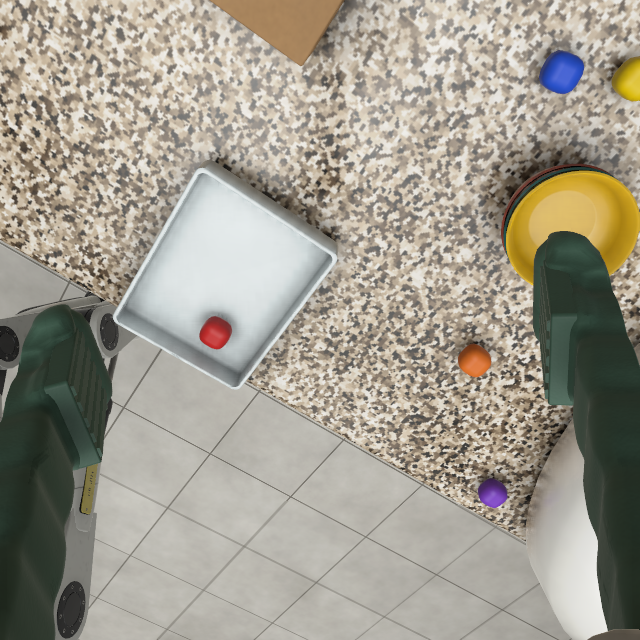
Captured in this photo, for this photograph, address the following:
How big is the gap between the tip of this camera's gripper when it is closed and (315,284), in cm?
36.0

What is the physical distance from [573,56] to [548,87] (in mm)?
26

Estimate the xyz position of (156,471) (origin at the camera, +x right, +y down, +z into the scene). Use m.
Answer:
(-0.526, 0.487, 1.943)

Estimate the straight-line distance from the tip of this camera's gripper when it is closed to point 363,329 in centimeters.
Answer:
41.5

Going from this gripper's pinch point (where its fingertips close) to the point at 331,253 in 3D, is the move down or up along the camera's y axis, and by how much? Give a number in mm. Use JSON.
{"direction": "up", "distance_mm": 56}

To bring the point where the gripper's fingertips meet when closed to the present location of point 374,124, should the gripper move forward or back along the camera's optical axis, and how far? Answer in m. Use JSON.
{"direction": "forward", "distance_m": 0.316}

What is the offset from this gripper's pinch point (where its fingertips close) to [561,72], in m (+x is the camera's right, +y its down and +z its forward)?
(0.178, -0.180, 0.264)

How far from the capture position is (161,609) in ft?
7.534

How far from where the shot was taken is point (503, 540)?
198.6 centimetres

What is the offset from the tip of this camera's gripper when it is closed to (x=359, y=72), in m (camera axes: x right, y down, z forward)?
(0.033, -0.194, 0.298)

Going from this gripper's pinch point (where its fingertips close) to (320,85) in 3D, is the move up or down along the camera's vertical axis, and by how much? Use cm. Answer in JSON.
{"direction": "up", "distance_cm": 18.6}

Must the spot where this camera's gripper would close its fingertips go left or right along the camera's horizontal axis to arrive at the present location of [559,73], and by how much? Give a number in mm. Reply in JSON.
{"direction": "right", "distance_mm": 177}

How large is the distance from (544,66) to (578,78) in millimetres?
26

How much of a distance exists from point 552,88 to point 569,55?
2.4 cm

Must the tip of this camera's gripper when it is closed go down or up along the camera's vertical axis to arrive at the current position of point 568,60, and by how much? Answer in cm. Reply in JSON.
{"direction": "up", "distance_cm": 18.7}

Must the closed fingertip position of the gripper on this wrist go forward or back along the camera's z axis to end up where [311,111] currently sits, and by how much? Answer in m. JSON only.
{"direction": "forward", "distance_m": 0.315}

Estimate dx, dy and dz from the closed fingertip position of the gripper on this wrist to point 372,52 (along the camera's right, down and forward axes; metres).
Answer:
(0.043, -0.206, 0.290)

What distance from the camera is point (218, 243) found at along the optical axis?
0.551 m

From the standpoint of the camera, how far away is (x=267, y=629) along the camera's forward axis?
2311mm

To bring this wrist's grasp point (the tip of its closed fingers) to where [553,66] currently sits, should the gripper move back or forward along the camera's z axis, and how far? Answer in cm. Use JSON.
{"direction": "forward", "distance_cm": 26.5}
